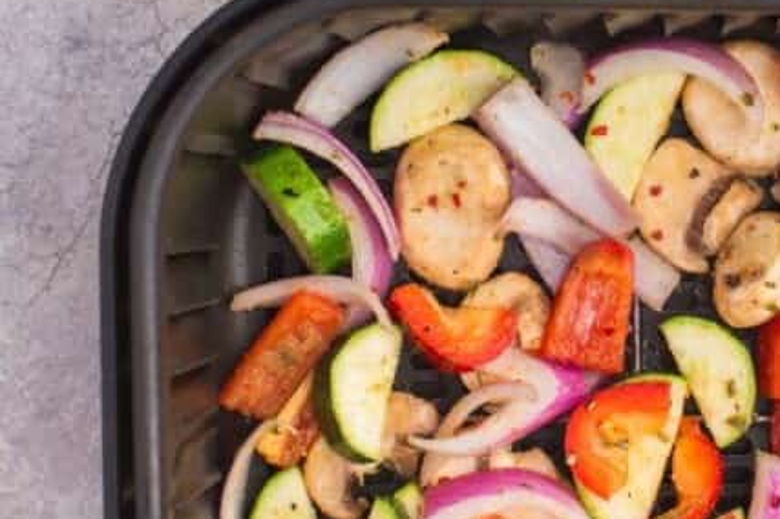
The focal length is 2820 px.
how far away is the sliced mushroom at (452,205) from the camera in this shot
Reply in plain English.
The sliced mushroom at (452,205) is at a depth of 70.0 centimetres.
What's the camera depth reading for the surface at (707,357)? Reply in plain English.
The surface at (707,357) has a depth from the camera of 69.6 centimetres.
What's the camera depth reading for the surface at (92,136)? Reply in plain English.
From the lens, the surface at (92,136) is about 72.3 centimetres away.
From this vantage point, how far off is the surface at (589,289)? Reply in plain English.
The image puts the surface at (589,289) at a depth of 69.8 centimetres.
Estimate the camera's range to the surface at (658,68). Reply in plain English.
From where the picture was taken, the surface at (658,68) is about 69.5 centimetres away.
